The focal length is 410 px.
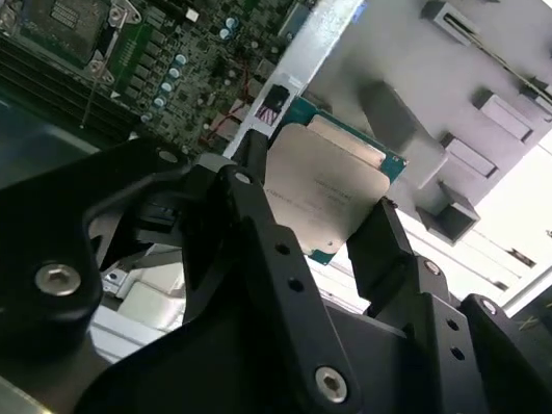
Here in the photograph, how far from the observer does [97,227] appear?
0.264 feet

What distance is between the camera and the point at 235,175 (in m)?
0.11

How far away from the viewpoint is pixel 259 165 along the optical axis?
0.13 meters

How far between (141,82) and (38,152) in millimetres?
100

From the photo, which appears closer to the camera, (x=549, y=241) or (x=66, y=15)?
(x=66, y=15)

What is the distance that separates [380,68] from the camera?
1.120ft

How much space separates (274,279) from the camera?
0.248ft

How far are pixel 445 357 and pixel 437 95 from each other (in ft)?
1.04

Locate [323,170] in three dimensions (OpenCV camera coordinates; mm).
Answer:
(16, -12, 138)

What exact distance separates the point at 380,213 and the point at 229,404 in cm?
9.3

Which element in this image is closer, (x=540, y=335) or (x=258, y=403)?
(x=258, y=403)

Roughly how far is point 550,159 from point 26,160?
1.499ft

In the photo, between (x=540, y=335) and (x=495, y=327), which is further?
(x=540, y=335)

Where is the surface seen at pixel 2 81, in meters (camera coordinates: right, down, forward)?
(-0.229, -0.105, 0.348)

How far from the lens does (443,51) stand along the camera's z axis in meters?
0.33

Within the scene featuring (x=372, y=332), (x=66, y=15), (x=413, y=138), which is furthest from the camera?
(x=66, y=15)

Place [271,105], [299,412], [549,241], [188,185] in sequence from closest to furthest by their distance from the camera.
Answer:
[299,412] < [188,185] < [271,105] < [549,241]

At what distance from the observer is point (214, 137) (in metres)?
0.37

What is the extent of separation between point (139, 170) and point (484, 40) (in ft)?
1.09

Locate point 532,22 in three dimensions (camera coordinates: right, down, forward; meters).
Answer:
(0.206, -0.148, 0.318)

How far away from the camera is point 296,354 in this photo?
0.206 feet

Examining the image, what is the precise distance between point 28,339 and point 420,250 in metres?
0.42

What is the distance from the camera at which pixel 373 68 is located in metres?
0.34
